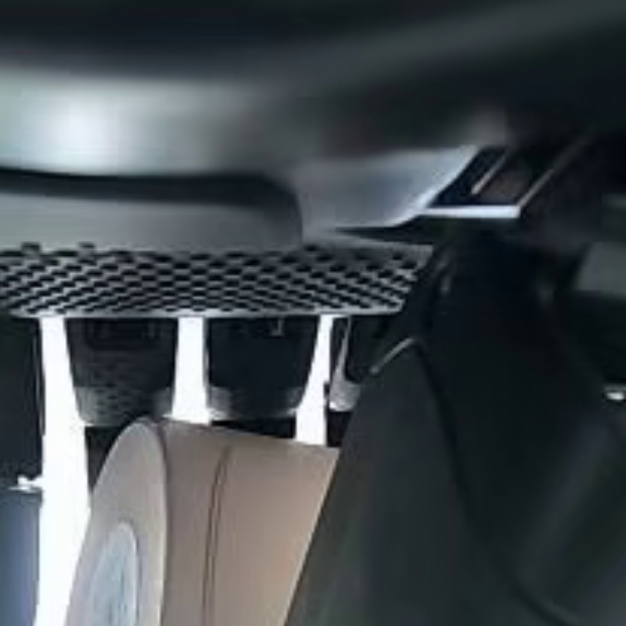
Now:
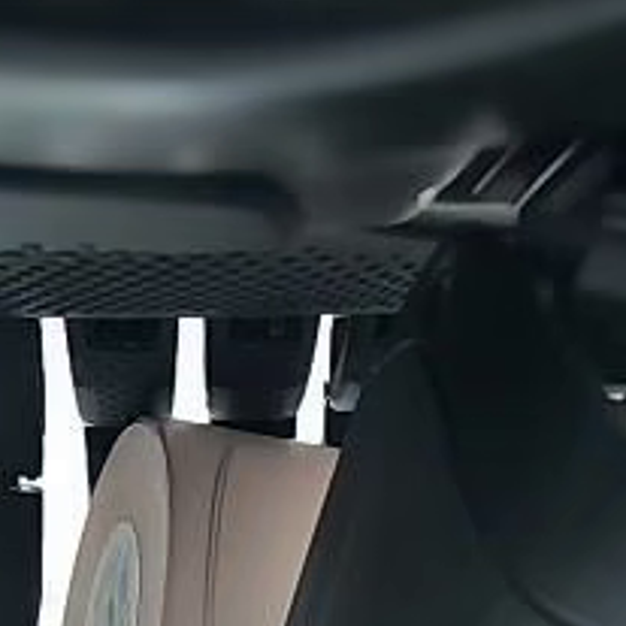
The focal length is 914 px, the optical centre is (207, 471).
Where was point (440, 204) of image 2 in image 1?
on the gripper
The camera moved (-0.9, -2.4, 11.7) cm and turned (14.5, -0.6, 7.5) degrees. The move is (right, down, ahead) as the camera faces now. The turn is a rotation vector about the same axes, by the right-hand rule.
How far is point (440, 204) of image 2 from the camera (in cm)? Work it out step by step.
Match in image 1: it moves with the camera, so can't triangulate
Depth by eye ≈ 6.1 cm
